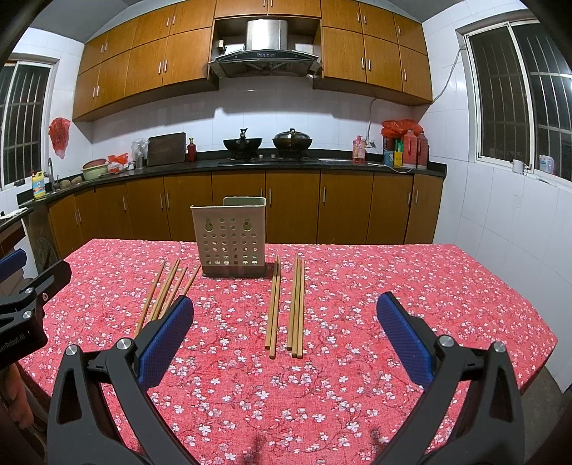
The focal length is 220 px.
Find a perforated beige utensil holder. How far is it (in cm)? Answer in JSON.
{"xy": [229, 233], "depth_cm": 38.7}
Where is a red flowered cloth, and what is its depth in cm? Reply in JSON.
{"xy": [235, 406], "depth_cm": 17.7}
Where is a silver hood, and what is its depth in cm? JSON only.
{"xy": [265, 57], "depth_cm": 127.8}
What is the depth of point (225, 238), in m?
0.39
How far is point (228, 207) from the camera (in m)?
0.36
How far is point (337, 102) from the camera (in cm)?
182.1
